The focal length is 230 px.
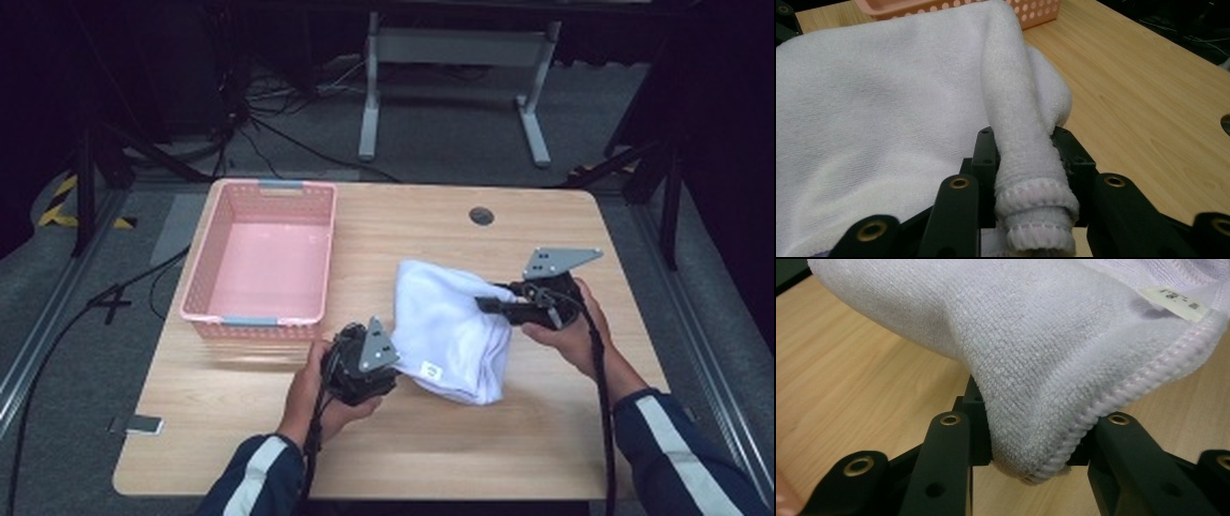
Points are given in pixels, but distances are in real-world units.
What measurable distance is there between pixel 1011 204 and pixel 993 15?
148 mm

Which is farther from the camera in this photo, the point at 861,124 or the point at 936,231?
the point at 861,124

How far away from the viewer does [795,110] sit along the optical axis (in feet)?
0.417

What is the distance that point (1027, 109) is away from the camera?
0.308ft

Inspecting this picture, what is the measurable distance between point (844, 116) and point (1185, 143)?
306 mm

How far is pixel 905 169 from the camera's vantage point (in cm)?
11.7

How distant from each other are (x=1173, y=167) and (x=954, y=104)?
22.1cm

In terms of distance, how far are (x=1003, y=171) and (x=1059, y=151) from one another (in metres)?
0.024

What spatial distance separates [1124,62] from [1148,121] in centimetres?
10.6

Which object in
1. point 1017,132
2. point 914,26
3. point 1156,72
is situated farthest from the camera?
point 1156,72

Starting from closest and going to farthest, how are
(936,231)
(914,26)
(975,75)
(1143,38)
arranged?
(936,231) → (975,75) → (914,26) → (1143,38)

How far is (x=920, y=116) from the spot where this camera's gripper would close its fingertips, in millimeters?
63

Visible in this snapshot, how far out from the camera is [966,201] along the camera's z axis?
62mm

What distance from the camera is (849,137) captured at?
0.417 feet

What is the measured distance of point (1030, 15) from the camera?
358mm

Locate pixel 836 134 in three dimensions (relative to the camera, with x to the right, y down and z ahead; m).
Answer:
(-0.091, 0.003, 0.126)

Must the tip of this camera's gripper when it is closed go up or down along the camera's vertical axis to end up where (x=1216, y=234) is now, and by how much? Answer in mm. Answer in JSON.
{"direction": "down", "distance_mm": 18}

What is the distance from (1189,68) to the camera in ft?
1.042

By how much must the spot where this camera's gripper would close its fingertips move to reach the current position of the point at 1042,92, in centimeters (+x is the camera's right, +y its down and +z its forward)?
(1.3, -2.6, 1.5)

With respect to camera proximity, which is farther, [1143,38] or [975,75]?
[1143,38]

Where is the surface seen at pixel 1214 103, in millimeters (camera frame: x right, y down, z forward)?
(255, -30, 279)

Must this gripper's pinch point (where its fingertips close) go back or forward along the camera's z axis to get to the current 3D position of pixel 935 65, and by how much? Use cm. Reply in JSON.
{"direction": "forward", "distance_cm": 4.6}

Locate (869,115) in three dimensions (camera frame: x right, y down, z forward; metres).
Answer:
(-0.079, -0.008, 0.138)

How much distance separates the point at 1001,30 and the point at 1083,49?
0.224m

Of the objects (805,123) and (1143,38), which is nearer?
(805,123)

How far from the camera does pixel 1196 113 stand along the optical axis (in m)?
0.268

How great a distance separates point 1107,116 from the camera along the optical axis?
0.265 metres
